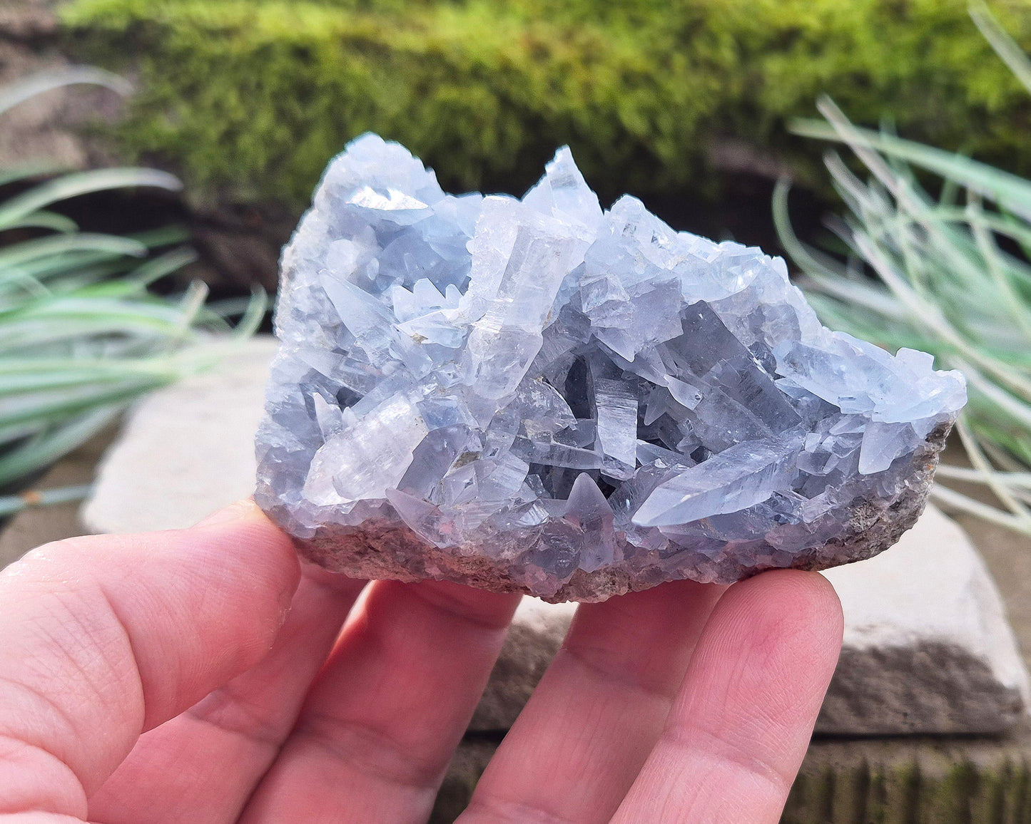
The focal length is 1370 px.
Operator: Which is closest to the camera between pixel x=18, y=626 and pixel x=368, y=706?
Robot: pixel x=18, y=626
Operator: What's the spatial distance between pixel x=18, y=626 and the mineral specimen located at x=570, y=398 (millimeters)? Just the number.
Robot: 79
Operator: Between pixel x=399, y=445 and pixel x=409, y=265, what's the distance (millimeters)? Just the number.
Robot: 31
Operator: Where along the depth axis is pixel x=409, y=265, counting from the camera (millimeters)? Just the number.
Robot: 196
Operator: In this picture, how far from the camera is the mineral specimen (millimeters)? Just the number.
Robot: 193
